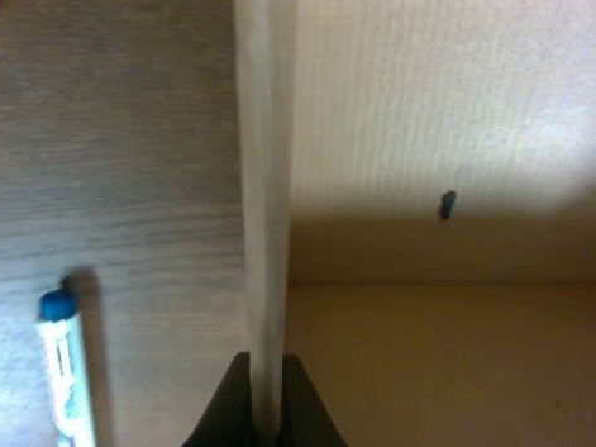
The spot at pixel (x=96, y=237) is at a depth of 6.4 in.
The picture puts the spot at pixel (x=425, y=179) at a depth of 6.5 in.
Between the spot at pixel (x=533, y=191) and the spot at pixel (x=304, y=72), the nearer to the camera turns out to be the spot at pixel (x=304, y=72).
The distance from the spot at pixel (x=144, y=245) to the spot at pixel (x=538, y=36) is 6.5 in.
